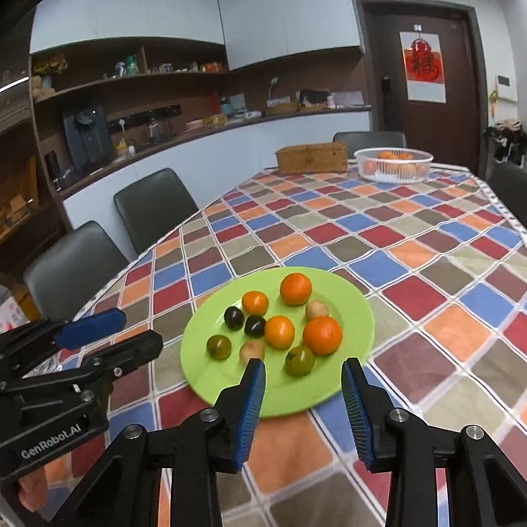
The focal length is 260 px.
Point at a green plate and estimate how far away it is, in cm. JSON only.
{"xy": [288, 394], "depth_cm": 22.5}
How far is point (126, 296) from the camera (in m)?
0.426
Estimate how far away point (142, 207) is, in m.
0.933
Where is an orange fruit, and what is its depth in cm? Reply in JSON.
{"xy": [321, 336], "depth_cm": 25.0}
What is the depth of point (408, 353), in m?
0.257
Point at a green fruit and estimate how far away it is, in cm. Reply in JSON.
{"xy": [300, 359], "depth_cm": 24.0}
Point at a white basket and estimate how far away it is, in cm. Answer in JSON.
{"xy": [374, 168], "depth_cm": 73.7}
